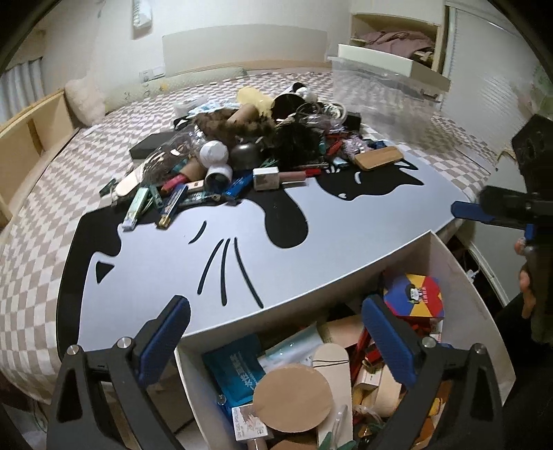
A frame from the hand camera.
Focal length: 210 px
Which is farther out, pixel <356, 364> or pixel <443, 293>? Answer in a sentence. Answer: Looking at pixel <356, 364> and pixel <443, 293>, the one further back is pixel <443, 293>.
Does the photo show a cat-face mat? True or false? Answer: true
